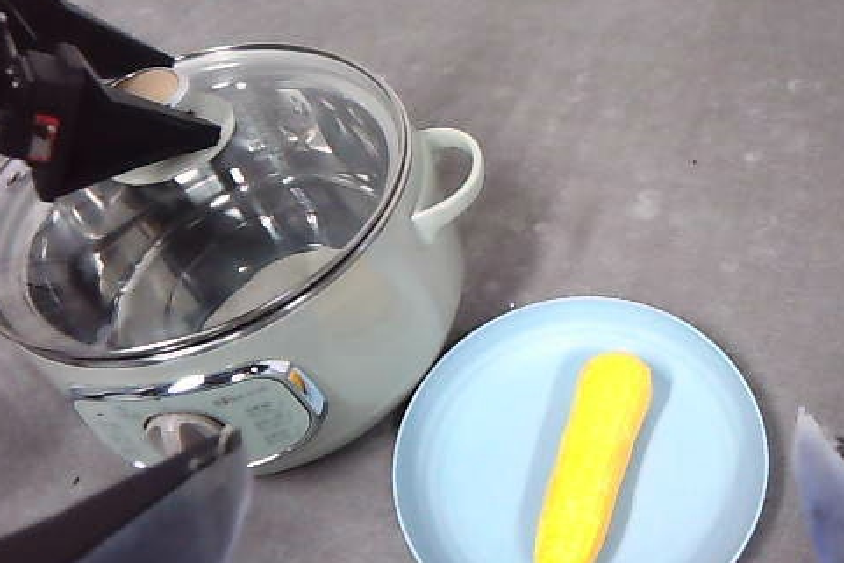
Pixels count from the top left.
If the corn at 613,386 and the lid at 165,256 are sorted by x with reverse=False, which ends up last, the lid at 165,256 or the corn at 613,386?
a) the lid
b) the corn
b
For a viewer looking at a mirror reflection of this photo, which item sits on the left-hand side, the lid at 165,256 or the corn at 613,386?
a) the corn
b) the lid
a
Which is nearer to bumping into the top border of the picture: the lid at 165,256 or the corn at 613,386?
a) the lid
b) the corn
a
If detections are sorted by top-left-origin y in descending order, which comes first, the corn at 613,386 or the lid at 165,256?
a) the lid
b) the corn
b
